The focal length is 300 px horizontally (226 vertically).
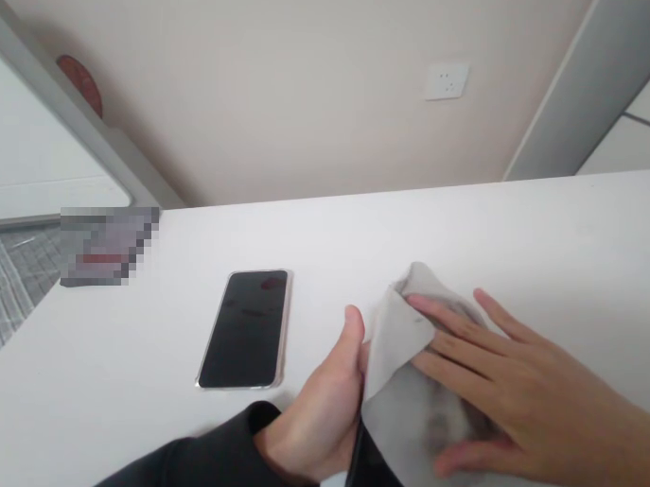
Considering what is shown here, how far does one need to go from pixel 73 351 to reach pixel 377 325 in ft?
0.999

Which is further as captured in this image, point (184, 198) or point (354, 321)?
point (184, 198)

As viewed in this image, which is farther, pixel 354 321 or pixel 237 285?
pixel 237 285

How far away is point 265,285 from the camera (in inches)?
13.62

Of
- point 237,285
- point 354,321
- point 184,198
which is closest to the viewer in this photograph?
point 354,321

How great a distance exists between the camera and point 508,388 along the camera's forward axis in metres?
0.199

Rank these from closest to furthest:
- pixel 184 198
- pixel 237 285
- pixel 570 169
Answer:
pixel 237 285 < pixel 570 169 < pixel 184 198

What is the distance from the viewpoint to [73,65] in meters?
0.544

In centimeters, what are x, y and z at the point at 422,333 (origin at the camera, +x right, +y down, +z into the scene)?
(6.9, 8.3, 22.4)

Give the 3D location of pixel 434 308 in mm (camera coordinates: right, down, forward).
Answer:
(84, 64, 236)

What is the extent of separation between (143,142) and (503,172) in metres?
0.976

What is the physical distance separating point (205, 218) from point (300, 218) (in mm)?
150

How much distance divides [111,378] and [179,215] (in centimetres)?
28.3

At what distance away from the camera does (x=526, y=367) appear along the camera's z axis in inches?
8.07

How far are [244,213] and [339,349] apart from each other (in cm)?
30.7

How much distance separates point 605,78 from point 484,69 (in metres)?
0.225

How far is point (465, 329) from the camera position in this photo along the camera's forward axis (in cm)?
22.8

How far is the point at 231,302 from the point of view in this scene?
1.105 feet

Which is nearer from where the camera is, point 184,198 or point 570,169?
point 570,169

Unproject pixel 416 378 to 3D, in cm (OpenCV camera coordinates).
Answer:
(6.4, 12.3, 22.5)

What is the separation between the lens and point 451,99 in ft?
2.176

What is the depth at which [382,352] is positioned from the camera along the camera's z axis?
8.60 inches

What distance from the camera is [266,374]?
0.926 ft
